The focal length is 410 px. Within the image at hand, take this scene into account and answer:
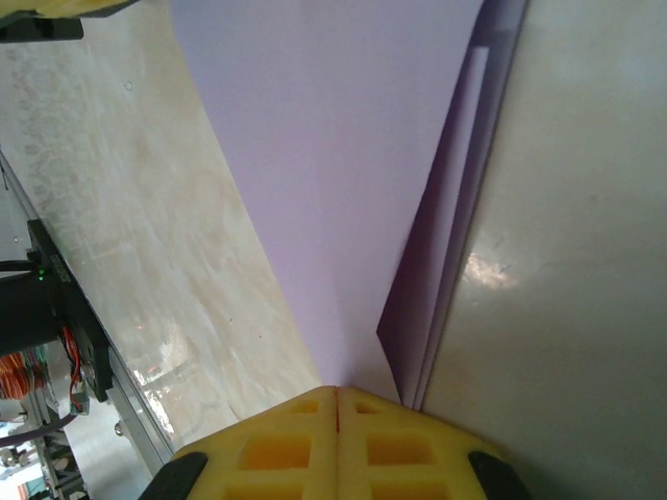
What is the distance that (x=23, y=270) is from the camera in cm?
35.3

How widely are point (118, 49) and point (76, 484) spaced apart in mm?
3901

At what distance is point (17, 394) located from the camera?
69.8 centimetres

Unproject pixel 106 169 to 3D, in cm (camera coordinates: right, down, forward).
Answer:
(-10.7, -4.0, 19.2)

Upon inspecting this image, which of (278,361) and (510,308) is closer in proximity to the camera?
(510,308)

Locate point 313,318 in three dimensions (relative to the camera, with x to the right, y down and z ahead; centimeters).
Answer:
(-0.5, 1.5, 9.7)

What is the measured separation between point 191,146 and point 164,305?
0.08 metres

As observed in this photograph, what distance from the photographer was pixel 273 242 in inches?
3.98

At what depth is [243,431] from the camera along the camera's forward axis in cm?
7.1

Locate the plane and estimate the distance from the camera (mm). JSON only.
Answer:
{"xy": [324, 156], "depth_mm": 81}

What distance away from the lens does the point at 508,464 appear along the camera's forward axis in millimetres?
66

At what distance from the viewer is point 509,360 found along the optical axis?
0.06 m

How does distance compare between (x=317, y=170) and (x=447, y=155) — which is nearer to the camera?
(x=447, y=155)

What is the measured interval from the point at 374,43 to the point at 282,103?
0.03 m

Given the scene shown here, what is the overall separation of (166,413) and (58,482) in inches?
150.11

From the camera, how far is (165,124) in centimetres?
13.3

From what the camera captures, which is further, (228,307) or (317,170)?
(228,307)

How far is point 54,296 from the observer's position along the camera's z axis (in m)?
0.33
